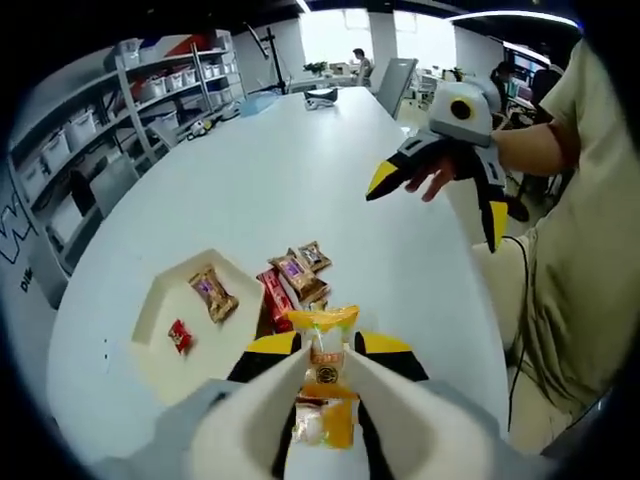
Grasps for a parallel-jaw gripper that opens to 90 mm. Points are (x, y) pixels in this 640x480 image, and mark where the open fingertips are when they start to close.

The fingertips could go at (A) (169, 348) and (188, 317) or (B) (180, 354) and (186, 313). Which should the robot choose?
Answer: A

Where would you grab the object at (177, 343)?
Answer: [[165, 322], [194, 355]]

